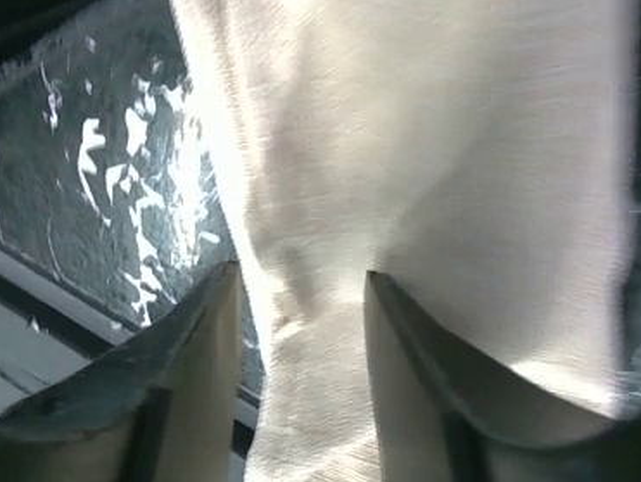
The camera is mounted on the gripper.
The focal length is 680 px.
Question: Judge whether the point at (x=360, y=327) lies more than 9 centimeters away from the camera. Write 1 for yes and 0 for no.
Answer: 1

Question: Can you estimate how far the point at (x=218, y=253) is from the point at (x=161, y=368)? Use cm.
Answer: Around 10.5 centimeters, point to point.

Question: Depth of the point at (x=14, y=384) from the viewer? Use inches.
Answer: Estimated at 13.0 inches.

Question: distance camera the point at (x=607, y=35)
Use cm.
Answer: About 10.9 centimeters from the camera.

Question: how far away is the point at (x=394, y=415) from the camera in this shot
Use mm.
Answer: 109 millimeters or so.

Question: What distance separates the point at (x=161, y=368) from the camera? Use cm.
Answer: Close to 9.1 centimeters.

